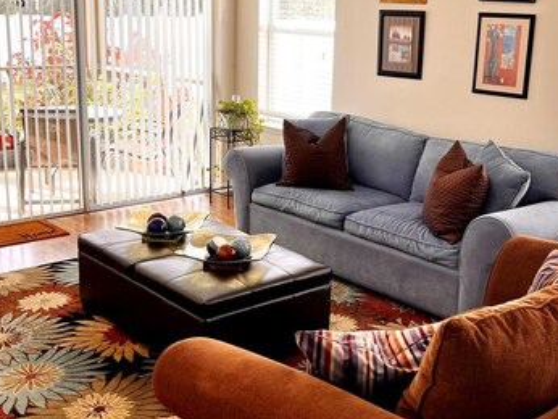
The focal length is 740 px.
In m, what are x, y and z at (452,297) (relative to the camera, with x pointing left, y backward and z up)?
(-0.86, -3.66, -0.43)

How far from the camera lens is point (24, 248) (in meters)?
4.84

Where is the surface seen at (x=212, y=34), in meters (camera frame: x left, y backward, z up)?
(0.54, -6.08, 1.43)

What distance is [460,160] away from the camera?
3.97 meters

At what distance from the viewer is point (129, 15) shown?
18.1ft

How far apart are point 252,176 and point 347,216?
851mm

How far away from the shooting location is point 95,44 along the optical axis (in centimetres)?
539

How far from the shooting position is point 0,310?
154 inches

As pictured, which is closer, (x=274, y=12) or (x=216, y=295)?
(x=216, y=295)

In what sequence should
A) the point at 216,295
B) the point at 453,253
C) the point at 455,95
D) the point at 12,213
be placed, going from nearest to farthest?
the point at 216,295 < the point at 453,253 < the point at 455,95 < the point at 12,213

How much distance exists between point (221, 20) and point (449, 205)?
10.2ft

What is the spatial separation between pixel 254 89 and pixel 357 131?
4.88 feet

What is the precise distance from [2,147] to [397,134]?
8.70ft

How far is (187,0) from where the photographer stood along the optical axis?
584cm

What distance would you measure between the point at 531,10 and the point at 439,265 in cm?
158

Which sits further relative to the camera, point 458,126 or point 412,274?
point 458,126

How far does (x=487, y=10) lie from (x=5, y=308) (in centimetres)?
315

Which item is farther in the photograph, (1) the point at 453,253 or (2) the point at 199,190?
(2) the point at 199,190

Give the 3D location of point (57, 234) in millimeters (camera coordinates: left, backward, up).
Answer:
(1495, -5139, -166)

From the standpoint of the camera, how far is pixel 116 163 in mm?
5767

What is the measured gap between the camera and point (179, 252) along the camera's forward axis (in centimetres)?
346

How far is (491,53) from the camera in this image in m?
4.32

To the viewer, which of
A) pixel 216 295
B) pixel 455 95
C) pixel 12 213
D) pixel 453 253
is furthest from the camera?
pixel 12 213
